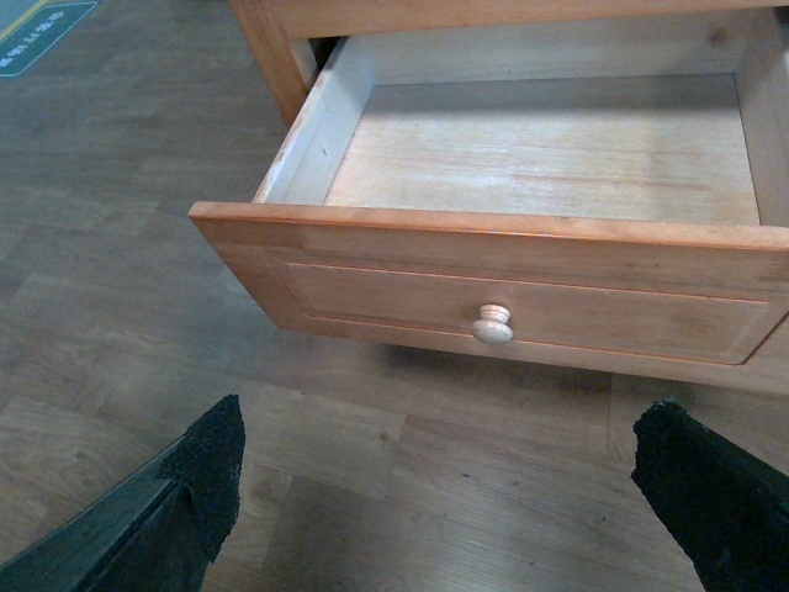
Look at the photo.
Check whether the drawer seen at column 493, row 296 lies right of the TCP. Yes
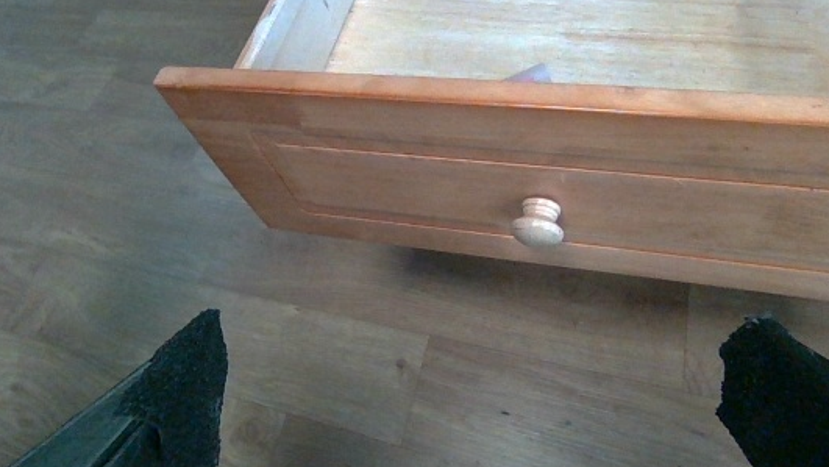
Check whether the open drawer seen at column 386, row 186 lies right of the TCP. No
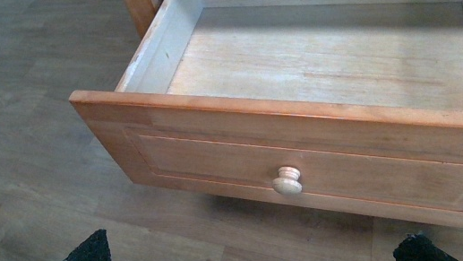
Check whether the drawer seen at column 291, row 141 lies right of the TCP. Yes
